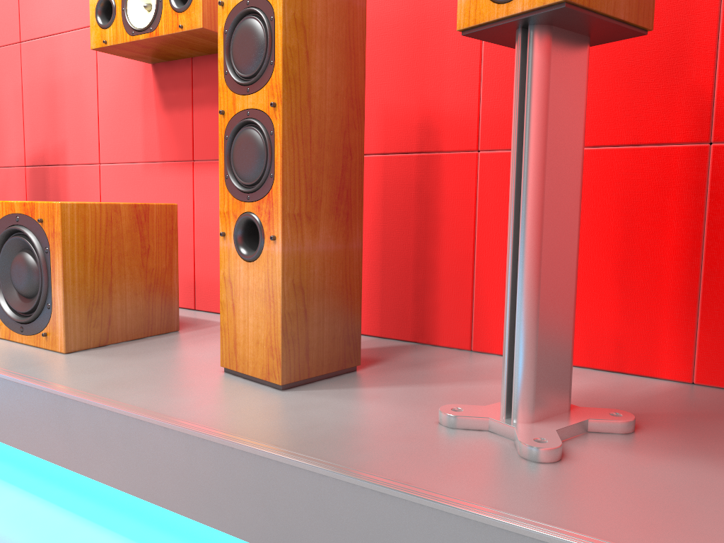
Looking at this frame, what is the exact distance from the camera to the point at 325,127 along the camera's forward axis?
1.25 meters

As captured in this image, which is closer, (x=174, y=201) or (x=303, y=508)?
(x=303, y=508)

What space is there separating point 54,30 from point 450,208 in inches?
71.4

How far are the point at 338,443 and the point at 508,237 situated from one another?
1.37 ft

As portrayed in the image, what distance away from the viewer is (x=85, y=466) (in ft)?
3.85

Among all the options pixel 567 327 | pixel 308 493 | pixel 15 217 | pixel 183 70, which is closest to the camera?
pixel 308 493

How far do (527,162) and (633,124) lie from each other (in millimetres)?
527

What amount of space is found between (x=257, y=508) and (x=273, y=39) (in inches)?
32.3

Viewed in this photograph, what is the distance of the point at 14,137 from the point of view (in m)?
2.63

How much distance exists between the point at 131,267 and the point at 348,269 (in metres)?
0.64

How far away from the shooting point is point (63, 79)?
7.92 ft

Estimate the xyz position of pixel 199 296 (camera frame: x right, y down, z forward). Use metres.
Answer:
(-0.55, 0.08, 2.11)

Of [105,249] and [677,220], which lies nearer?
[677,220]

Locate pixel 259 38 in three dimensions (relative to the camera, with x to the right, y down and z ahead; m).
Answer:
(-0.19, -0.44, 1.19)

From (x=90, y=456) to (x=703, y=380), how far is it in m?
1.23

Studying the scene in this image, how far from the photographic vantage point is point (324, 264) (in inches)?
50.3

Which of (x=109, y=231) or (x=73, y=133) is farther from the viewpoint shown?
(x=73, y=133)

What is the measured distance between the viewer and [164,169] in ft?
7.05

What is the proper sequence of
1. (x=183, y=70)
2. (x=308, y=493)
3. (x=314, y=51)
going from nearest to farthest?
(x=308, y=493) → (x=314, y=51) → (x=183, y=70)

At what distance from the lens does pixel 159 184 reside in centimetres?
217

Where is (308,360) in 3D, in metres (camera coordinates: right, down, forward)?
(-0.11, 0.18, 1.27)

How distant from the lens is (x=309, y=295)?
1.26 metres

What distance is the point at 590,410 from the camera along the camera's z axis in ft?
3.51
